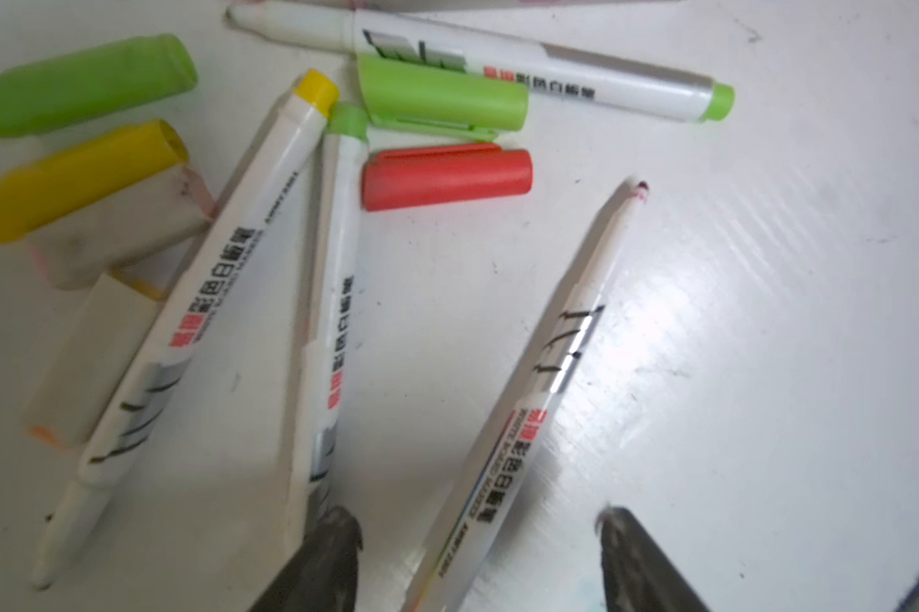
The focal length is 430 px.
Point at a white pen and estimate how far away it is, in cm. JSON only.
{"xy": [195, 302], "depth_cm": 10.0}
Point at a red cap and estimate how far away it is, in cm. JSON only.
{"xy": [467, 172], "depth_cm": 10.7}
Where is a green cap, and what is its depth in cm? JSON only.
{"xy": [425, 100], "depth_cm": 10.6}
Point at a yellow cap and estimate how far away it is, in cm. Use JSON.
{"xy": [318, 92], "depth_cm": 10.3}
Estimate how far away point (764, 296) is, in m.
0.127
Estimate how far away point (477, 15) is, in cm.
11.5
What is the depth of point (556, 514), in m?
0.121
